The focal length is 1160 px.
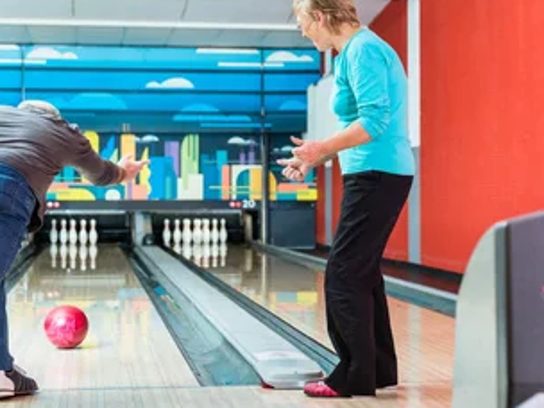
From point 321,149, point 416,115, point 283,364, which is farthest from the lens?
point 416,115

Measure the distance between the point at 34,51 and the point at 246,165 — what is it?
2334 millimetres

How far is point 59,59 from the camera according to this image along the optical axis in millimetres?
11512

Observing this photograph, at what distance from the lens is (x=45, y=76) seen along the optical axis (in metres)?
11.5

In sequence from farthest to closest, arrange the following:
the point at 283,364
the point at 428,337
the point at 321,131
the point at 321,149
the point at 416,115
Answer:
the point at 321,131
the point at 416,115
the point at 428,337
the point at 283,364
the point at 321,149

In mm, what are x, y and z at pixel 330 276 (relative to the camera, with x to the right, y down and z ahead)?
(150, 187, 2998)

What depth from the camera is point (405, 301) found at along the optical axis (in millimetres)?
6069

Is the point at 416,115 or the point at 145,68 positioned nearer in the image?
the point at 416,115

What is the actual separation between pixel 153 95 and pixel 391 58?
8.70m

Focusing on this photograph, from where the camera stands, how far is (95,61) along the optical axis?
11.5 meters

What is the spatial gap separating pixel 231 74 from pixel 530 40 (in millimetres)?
5579

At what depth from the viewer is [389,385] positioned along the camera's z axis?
10.5 ft

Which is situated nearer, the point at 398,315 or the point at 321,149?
the point at 321,149

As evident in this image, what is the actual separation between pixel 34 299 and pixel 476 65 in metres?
3.10

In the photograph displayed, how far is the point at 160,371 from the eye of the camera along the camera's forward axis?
12.4 ft

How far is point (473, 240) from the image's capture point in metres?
7.43

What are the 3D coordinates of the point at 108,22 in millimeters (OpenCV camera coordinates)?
(-1418, -1579, 10181)

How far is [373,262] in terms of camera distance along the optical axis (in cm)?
298

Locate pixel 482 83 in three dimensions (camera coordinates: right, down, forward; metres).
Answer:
(1.32, -0.76, 7.23)

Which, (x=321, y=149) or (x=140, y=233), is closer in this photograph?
(x=321, y=149)

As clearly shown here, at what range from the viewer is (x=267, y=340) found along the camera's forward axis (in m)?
4.17

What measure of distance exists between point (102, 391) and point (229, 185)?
27.6 feet

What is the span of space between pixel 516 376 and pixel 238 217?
10715 mm
